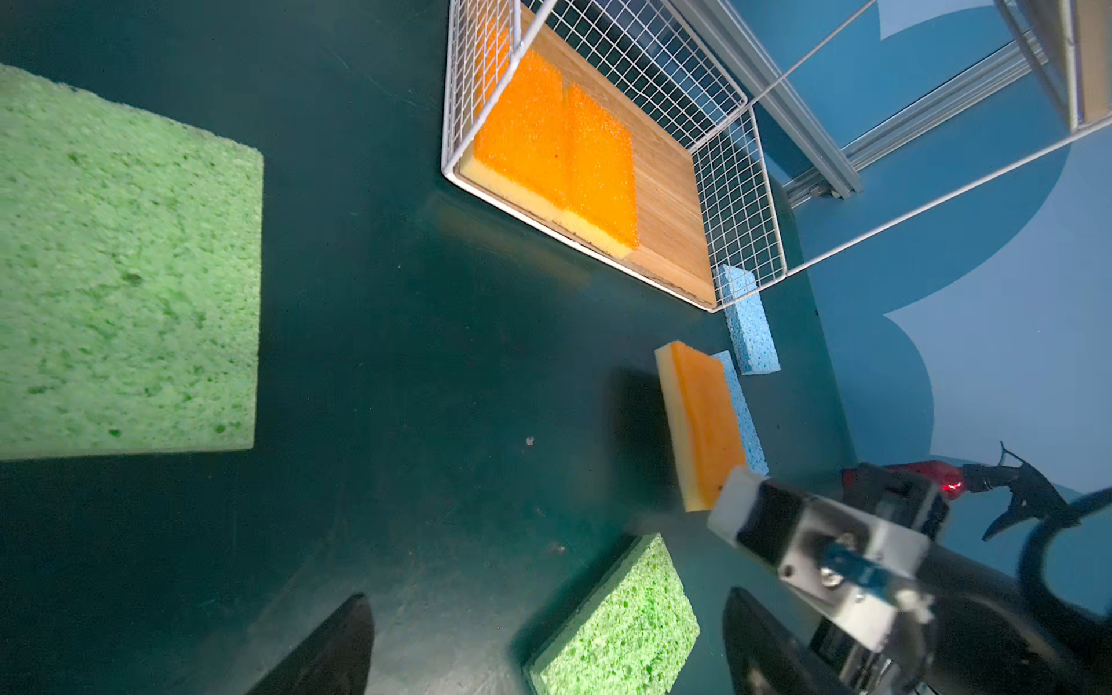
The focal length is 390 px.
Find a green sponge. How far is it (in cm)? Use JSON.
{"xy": [129, 196], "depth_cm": 13.2}
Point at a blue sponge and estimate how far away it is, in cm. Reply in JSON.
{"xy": [758, 457], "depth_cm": 37.2}
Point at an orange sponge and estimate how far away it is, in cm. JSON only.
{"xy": [708, 447], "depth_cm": 27.5}
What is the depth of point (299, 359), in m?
0.169
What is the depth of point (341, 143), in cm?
20.3
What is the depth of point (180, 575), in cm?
13.1
